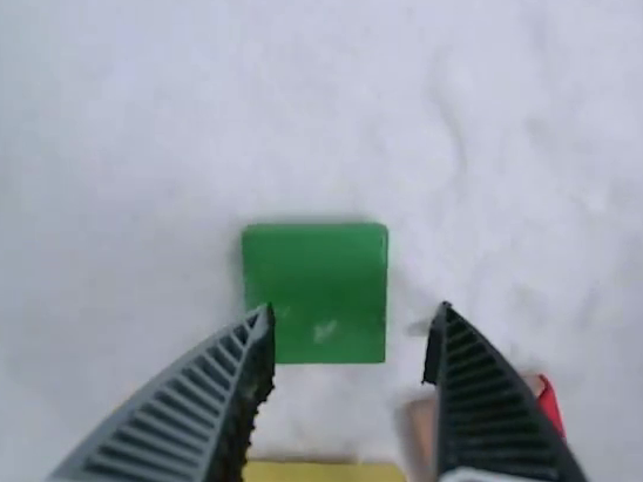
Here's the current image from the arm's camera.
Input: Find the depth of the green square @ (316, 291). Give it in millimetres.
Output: 135 millimetres
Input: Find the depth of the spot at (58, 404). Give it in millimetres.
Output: 151 millimetres
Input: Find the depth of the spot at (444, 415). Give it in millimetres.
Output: 94 millimetres
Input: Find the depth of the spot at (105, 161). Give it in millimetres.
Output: 136 millimetres
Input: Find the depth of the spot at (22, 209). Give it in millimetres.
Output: 139 millimetres
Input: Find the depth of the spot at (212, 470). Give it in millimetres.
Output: 84 millimetres
